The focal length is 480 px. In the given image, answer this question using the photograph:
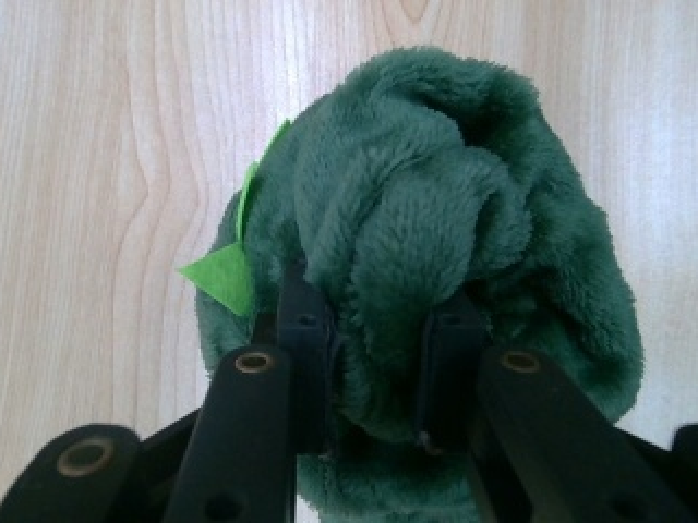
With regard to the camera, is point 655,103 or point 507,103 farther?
point 655,103

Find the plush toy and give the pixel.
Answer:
[439,229]

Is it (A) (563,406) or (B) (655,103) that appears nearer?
(A) (563,406)

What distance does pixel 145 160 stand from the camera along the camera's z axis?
0.687 feet

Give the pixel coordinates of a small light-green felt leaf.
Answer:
(221, 273)

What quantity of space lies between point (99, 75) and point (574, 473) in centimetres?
23.9

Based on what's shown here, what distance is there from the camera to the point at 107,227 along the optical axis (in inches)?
8.19

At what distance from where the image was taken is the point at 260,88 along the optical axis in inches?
8.26

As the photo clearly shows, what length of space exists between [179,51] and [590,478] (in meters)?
0.225

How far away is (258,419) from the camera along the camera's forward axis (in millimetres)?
59

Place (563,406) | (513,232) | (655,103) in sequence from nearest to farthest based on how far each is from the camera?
(563,406) < (513,232) < (655,103)

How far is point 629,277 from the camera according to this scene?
203 millimetres

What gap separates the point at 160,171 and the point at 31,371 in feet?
0.361

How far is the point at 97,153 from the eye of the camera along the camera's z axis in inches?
8.26

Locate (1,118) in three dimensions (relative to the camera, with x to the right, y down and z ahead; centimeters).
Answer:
(-16.6, -6.8, 21.1)

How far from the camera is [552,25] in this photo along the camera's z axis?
0.209 m

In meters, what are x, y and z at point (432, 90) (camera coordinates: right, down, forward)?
(0.014, -0.030, 0.083)

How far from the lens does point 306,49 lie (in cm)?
21.0

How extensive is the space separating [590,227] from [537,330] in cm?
2.2
